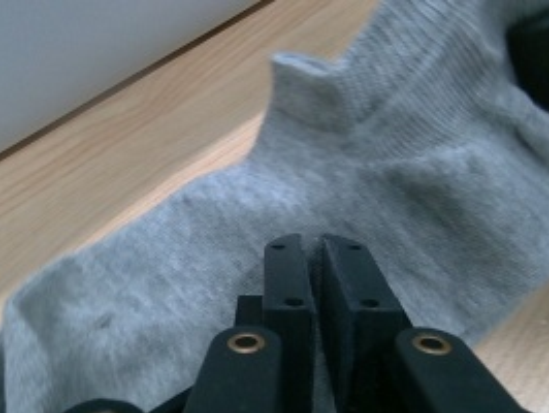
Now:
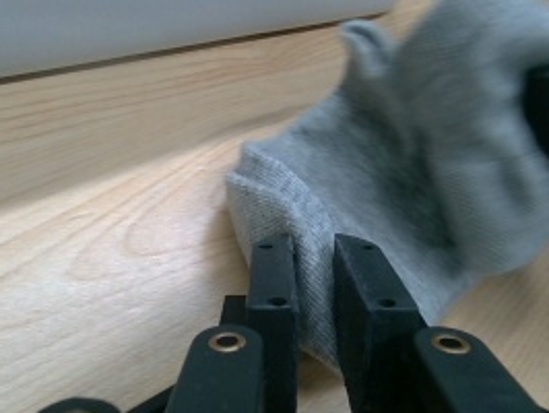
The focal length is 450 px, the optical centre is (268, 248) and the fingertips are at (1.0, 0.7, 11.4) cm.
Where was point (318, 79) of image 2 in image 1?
[213, 105]
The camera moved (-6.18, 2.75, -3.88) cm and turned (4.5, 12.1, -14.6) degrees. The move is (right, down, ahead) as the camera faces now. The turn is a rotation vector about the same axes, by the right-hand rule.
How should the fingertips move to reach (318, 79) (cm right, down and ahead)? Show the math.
In image 1: (213, 105)
Lens distortion: small
Without the rotation = (213, 105) rotated by (-4.5, -12.1, 14.6) degrees = (151, 116)
Parallax in x = 151 - 318 = -167 px
Pixels from centre = 151 - 268 = -117 px
Depth = (focal length * move right - pixels from centre * move ahead) / parallax = (450 * (-6.18) - (-117) * (-3.88)) / (-167) = (-2781 - 453.96) / (-167) = -3234.96 / (-167) = 19.4 cm
Right of the camera = (x - centre x) * depth / focal length = (318 - 268) * 19.4 / 450 = 2.2 cm
Down from the camera = (y - centre y) * depth / focal length = (79 - 248) * 19.4 / 450 = -7.3 cm
Offset = (right, down, depth) - fingertips = (2.2, -7.3, 19.4) - (1.0, 0.7, 11.4) = (1.2, -8.0, 8.0) cm
Would the fingertips close on that exact spot? no
